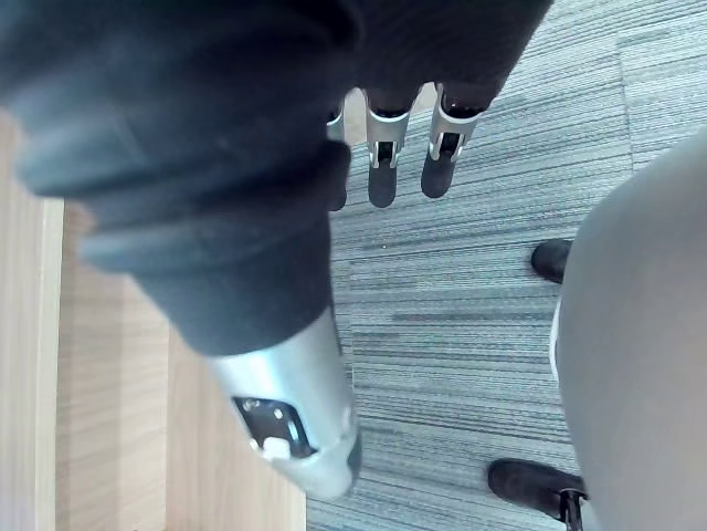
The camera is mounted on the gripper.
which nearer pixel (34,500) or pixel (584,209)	Pixel (34,500).
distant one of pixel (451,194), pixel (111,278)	Pixel (111,278).
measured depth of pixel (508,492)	53 centimeters.
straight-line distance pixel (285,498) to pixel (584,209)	74 centimeters.
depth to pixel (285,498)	67 centimeters.
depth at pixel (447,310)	60 centimeters.
